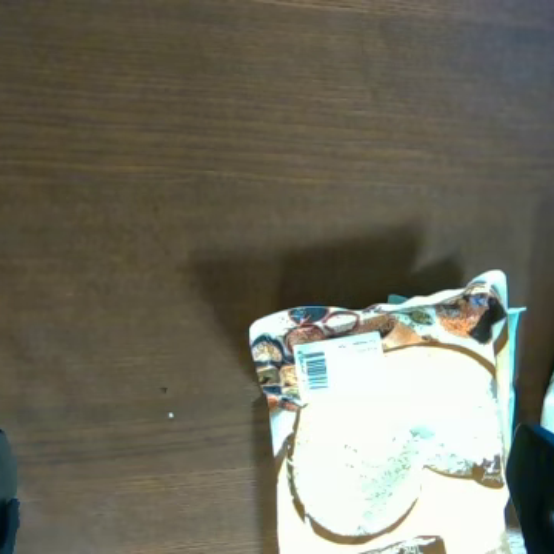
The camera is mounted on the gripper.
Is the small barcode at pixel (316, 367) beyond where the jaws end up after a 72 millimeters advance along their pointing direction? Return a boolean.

true

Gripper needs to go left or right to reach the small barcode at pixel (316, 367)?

right

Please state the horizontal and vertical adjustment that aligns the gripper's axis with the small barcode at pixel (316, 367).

right by 30 millimeters / down by 94 millimeters

